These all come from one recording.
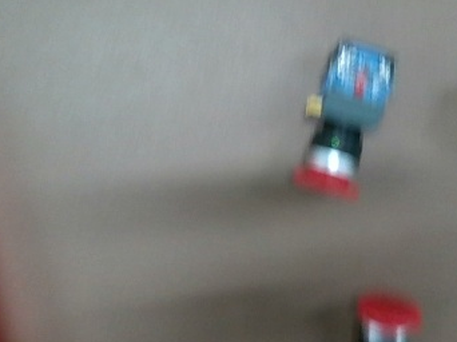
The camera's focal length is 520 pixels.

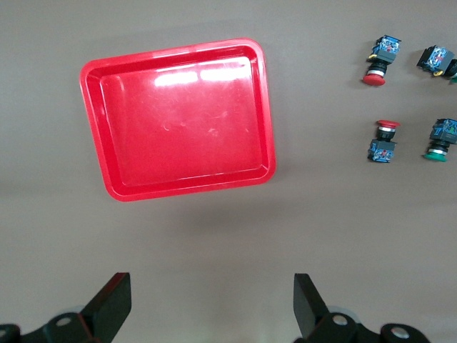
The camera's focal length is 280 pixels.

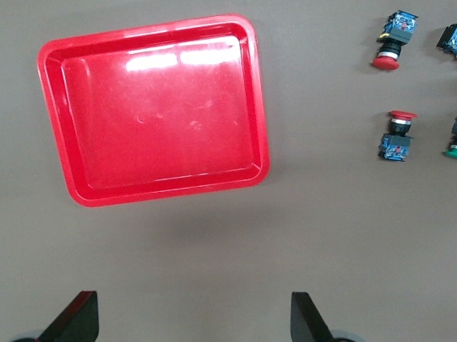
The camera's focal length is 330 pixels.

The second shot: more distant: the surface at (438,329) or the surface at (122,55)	The surface at (438,329).
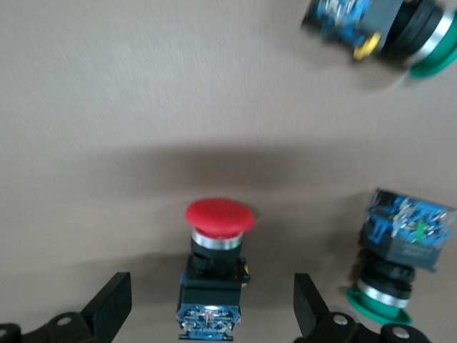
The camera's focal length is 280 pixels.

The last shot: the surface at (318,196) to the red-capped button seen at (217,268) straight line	7.8 centimeters.
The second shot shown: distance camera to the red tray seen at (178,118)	52.6 centimeters.
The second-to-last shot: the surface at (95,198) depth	52.1 centimeters.
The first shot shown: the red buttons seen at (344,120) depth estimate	26.8 centimeters.
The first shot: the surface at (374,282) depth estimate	30.6 centimeters.
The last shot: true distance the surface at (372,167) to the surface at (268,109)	7.8 centimeters.
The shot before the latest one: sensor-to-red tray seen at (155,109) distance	52.3 centimeters.
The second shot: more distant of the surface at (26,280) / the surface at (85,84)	The surface at (26,280).
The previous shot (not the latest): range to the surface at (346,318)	62.0 centimeters.
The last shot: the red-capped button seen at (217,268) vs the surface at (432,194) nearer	The red-capped button seen at (217,268).
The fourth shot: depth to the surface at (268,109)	16.4 centimeters.
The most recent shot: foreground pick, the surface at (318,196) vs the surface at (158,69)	The surface at (158,69).
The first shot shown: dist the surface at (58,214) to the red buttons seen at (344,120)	16.6 centimeters.
